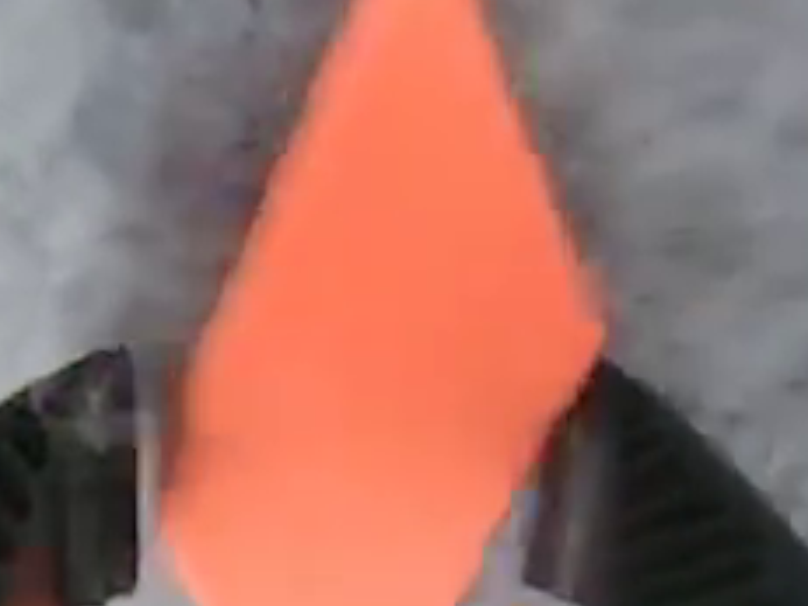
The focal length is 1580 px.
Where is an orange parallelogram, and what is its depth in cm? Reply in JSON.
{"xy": [383, 334], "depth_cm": 10.6}
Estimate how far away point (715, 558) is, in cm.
10.1
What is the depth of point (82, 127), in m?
0.113
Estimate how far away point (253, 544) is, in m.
0.113
